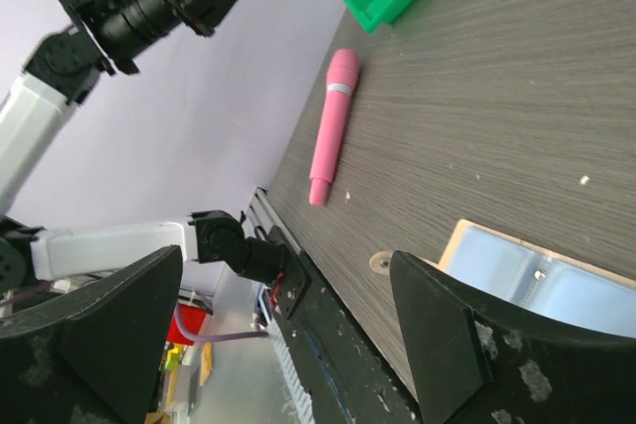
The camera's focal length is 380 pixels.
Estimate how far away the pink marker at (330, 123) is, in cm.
55.4
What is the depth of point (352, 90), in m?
0.550
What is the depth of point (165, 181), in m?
0.786
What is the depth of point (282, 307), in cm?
53.2
